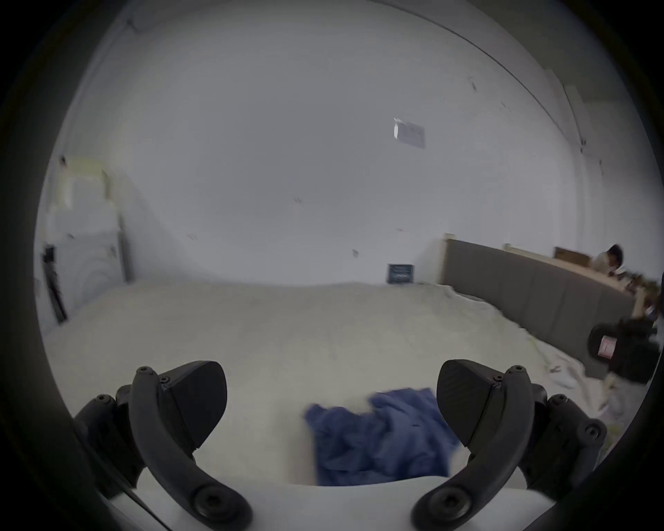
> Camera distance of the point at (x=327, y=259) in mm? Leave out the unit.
1129
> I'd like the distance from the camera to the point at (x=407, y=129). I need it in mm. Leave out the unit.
999
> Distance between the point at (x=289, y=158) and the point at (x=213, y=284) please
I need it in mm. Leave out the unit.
830
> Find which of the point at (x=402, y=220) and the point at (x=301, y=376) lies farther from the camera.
point at (x=402, y=220)
